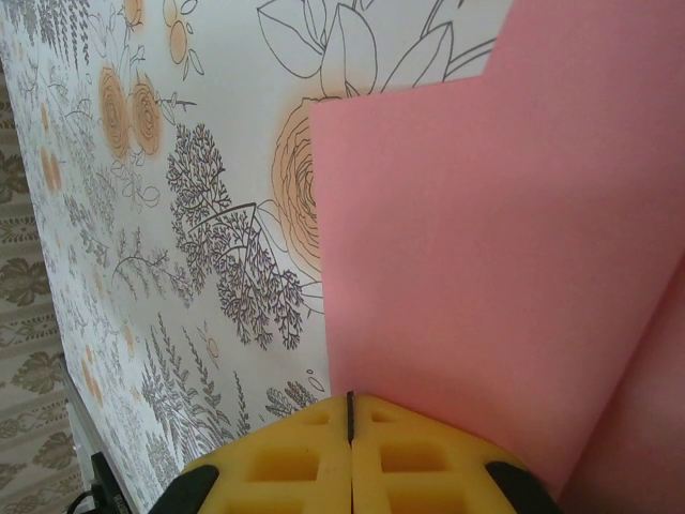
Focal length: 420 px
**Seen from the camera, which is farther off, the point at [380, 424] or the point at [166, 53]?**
point at [166, 53]

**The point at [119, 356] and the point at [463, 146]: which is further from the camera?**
point at [119, 356]

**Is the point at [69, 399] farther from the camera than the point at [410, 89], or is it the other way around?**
point at [69, 399]

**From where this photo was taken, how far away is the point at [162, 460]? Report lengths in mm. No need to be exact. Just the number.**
252

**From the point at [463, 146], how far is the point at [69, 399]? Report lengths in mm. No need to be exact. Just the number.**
729

